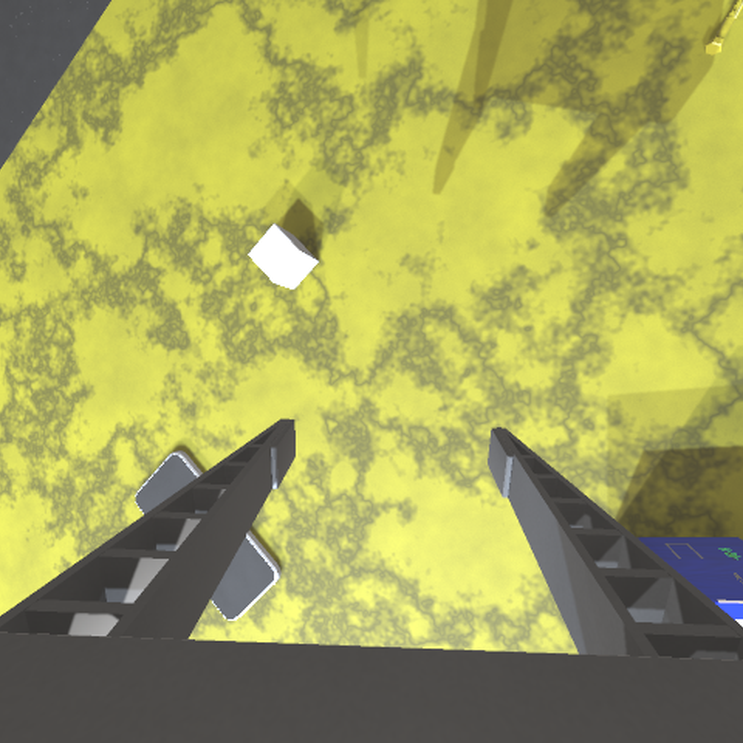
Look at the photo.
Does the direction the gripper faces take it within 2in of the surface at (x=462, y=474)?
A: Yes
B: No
B
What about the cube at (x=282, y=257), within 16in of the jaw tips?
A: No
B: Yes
B
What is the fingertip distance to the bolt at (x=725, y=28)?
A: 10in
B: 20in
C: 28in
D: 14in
D
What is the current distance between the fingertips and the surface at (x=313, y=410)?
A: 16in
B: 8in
B
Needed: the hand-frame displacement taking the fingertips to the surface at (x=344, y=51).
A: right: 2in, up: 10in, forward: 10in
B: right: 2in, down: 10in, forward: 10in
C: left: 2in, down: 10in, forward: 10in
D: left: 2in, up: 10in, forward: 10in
D
